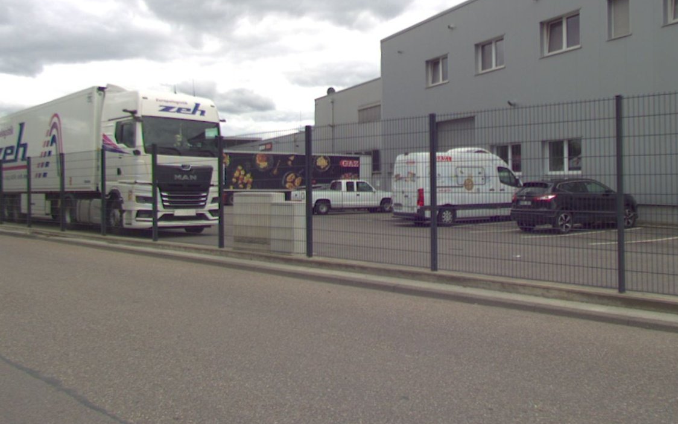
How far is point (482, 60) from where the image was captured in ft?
88.6

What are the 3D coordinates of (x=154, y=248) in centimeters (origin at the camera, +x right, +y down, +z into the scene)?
(-389, 73, 1312)

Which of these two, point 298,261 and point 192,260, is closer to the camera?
point 298,261

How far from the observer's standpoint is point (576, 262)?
9977 mm

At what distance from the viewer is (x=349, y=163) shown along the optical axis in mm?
48269

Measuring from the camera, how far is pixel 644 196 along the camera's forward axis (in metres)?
19.0

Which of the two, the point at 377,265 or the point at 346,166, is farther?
the point at 346,166

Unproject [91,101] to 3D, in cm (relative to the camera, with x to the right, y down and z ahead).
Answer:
(-686, -301, 1705)

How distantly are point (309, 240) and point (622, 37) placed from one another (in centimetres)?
1529

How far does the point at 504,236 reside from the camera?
670 inches

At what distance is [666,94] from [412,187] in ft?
28.1

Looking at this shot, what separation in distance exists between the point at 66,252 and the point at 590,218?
46.3 ft

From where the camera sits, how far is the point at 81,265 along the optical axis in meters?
12.1

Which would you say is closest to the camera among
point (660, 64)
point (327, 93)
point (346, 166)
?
point (660, 64)

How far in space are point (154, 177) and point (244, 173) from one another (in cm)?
335

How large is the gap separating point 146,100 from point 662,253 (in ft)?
40.6

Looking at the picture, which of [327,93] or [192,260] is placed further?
[327,93]

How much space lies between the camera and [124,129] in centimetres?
1597

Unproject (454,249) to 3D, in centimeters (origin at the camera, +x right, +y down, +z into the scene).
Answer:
(245, 76, 1267)

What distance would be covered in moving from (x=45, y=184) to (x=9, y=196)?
1.06 m

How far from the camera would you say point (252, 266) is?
10.3 metres

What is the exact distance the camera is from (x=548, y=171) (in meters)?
23.3

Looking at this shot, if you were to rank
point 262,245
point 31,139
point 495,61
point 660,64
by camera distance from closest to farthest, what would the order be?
point 262,245
point 660,64
point 31,139
point 495,61
